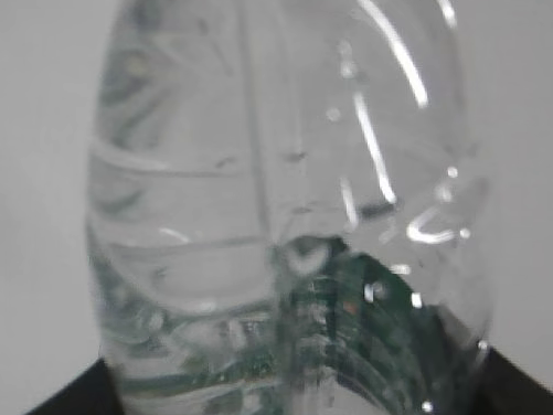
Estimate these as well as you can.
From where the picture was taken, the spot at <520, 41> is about 30 centimetres away.
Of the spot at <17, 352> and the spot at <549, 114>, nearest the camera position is the spot at <549, 114>.
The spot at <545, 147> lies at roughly 30 centimetres from the camera.
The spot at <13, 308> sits 35 centimetres from the camera.
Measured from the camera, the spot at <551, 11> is 29 centimetres away.
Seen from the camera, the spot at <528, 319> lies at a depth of 30 centimetres.
